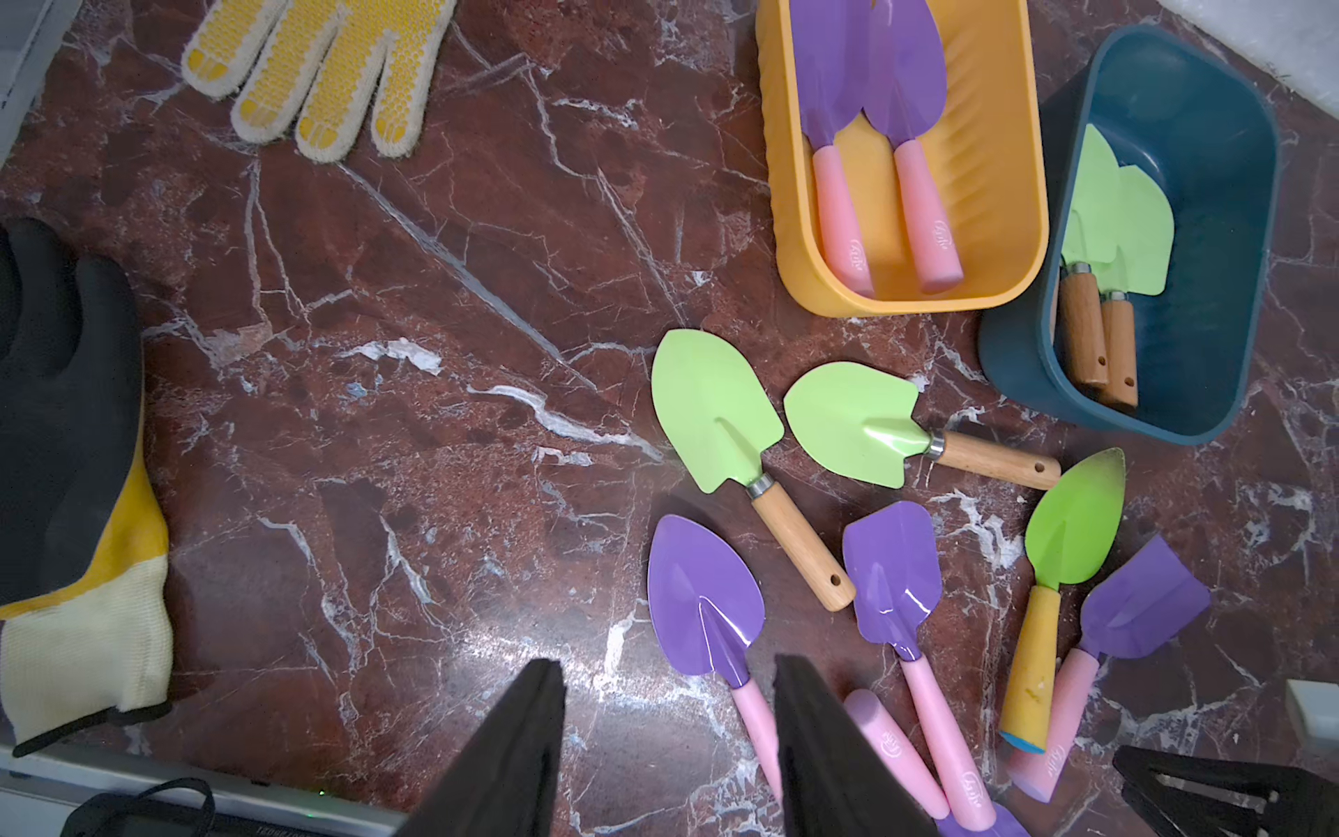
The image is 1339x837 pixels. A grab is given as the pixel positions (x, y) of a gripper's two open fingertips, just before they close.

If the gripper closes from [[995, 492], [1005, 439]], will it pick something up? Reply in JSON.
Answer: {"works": true}

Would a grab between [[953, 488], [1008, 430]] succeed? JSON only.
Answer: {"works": false, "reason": "blocked"}

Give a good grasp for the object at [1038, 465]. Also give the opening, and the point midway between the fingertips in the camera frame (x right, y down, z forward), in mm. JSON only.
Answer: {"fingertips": [[991, 490], [1004, 438]], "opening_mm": 37, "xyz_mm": [237, 33, 335]}

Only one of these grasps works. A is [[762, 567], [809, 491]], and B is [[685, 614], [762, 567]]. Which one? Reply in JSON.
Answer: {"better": "A", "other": "misses"}

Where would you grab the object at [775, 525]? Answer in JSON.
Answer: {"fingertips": [[757, 545], [808, 502]]}

